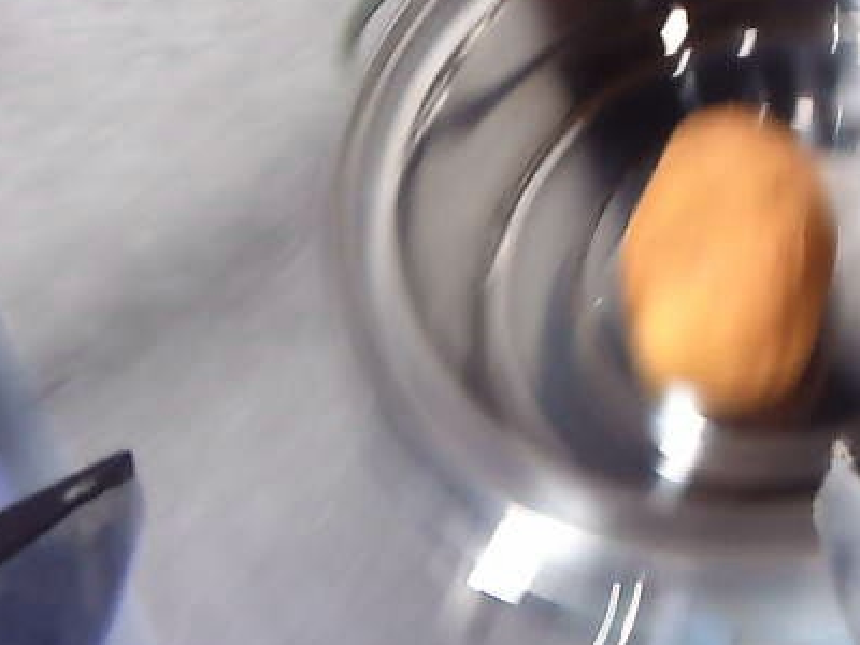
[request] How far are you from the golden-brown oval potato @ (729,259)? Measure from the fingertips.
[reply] 16.0 centimeters
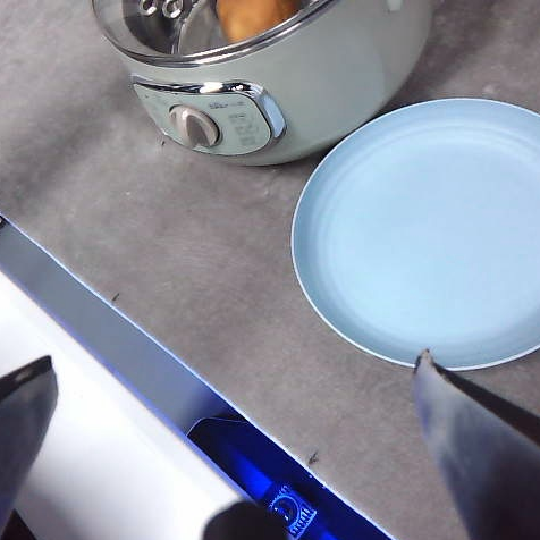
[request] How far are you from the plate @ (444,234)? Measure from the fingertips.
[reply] 27.3 centimeters
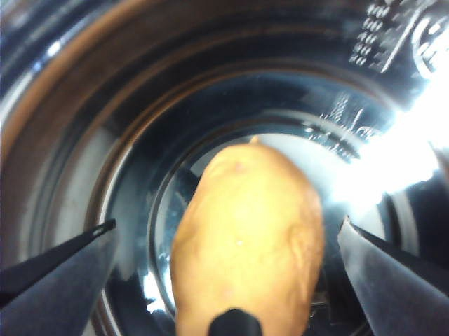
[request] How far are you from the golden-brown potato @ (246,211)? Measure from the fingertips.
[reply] 2.5 centimeters
